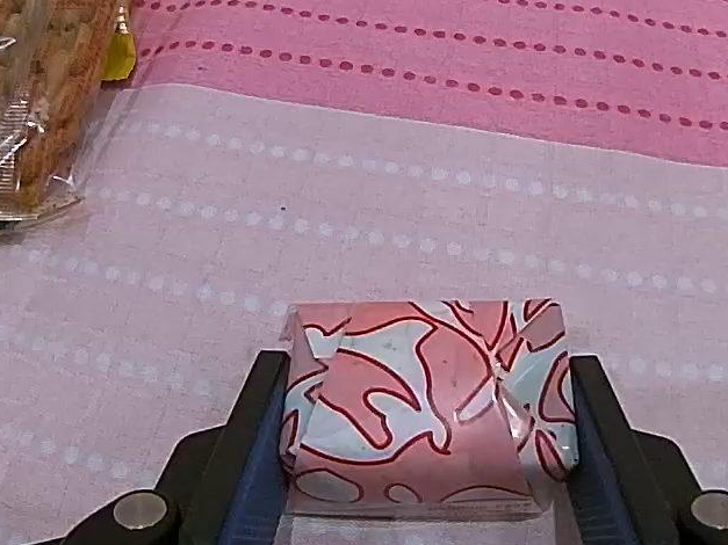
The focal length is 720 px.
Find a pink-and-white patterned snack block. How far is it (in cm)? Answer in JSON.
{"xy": [420, 408], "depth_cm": 10.0}
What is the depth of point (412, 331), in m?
0.108
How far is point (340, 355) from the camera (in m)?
0.106
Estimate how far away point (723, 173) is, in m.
0.160
